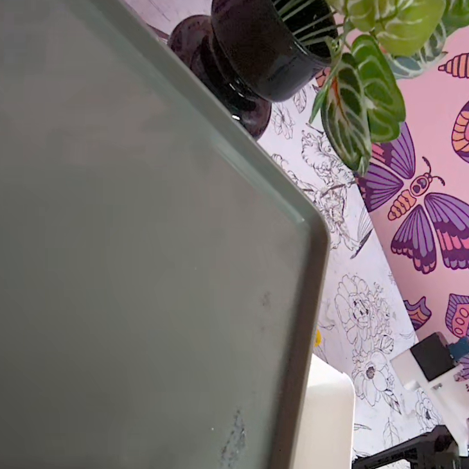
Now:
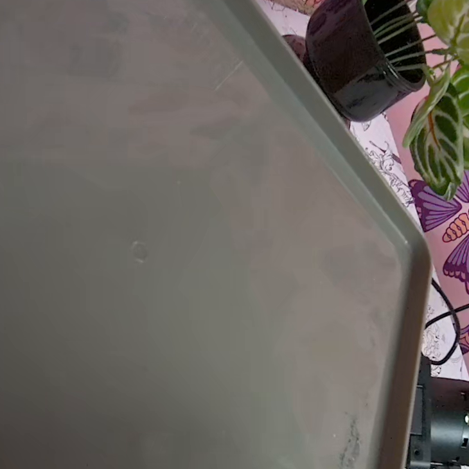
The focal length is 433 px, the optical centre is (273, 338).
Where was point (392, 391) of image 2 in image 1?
[285, 381]
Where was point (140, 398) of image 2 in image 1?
out of view
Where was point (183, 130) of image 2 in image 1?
[2, 113]
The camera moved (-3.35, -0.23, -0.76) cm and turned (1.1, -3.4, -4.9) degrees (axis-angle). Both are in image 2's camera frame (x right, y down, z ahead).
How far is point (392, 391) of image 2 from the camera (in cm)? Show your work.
In image 1: (285, 381)
Lens distortion: small
With the camera's turn undone = (285, 381) rotated by (-1.1, 3.4, 4.9) degrees = (307, 392)
Disparity in x = 307 - 392 = -85 px
Pixels from centre = 307 - 273 = 34 px
Depth = (focal length * move right - pixels from centre * move ahead) / disparity = (433 * (-3.35) - 34 * (-0.76)) / (-85) = (-1450.55 - (-25.84)) / (-85) = -1424.71 / (-85) = 16.8 cm
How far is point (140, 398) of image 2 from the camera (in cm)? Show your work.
In image 1: out of view, so can't triangulate
Estimated depth: about 10.2 cm
